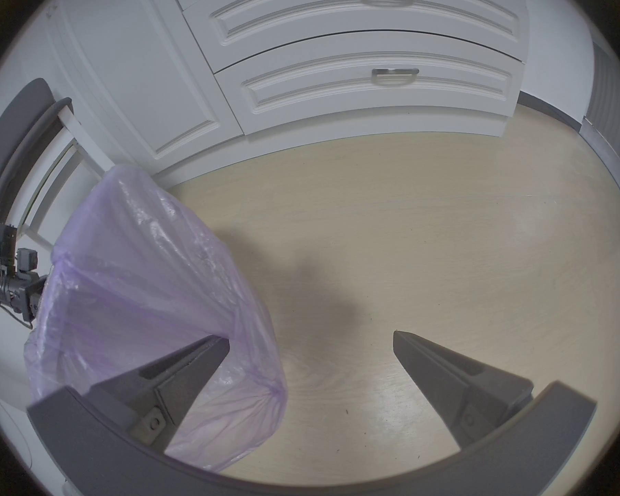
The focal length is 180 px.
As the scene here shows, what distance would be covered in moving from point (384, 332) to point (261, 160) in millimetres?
524

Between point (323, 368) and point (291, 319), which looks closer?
point (323, 368)

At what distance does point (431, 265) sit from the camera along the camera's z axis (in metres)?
0.232

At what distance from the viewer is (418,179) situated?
315 millimetres

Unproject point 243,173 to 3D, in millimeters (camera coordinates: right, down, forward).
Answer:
(-191, -215, 473)

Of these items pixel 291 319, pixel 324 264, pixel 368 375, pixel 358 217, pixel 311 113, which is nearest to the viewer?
pixel 368 375

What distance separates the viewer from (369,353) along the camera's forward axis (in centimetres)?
20.0

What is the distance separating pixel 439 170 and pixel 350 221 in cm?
24.1

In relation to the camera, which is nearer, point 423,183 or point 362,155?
point 423,183

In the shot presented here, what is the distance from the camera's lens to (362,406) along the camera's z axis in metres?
0.168

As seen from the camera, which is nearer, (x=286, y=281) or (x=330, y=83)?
(x=286, y=281)

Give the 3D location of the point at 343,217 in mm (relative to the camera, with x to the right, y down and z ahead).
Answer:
(60, -54, 311)

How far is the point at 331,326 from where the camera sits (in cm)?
22.8

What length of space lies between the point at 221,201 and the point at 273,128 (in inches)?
9.48

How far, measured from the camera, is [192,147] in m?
0.440

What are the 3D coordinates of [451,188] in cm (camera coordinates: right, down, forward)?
(27.9, -11.6, 28.6)

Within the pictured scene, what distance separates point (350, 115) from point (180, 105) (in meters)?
0.453

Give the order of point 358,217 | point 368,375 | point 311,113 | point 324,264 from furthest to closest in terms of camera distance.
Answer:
point 311,113 > point 358,217 > point 324,264 > point 368,375

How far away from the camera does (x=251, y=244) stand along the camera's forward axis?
33.3 centimetres

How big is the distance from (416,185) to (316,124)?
0.297 metres

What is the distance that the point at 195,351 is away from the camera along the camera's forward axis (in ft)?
0.205

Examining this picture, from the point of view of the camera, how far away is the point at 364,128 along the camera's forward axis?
0.415 meters

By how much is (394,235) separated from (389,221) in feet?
0.097
